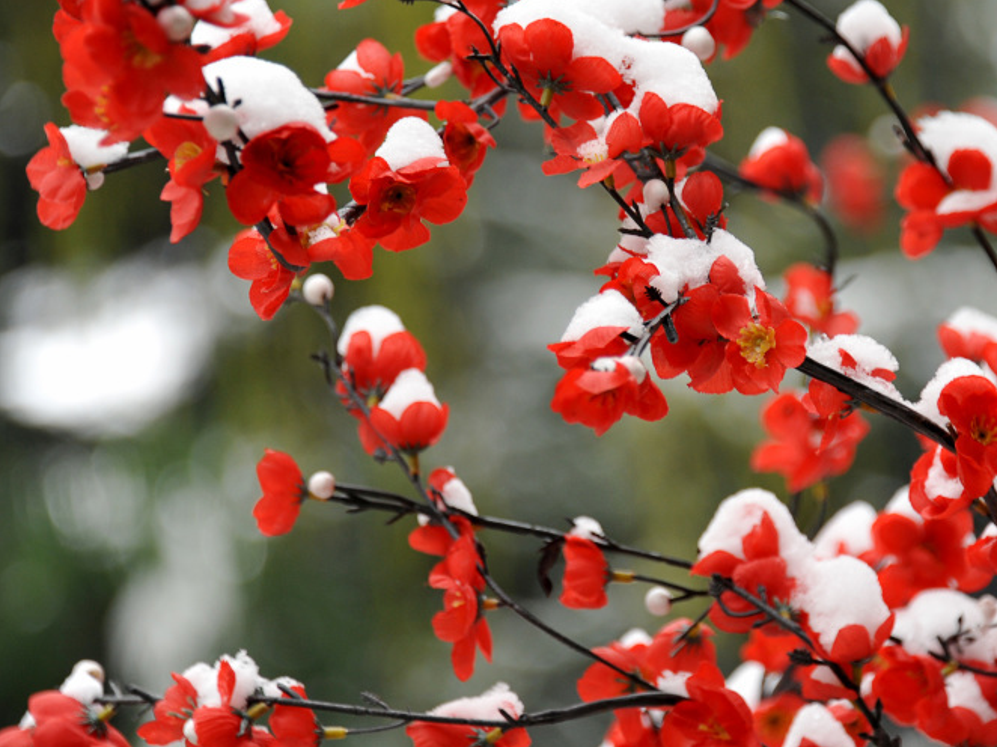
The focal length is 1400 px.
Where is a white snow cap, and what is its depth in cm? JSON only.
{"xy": [621, 47], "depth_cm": 34.2}
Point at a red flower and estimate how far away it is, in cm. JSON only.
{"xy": [963, 182], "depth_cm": 43.0}
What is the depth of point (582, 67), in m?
0.329
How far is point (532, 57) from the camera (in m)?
0.326
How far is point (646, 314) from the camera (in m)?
0.325
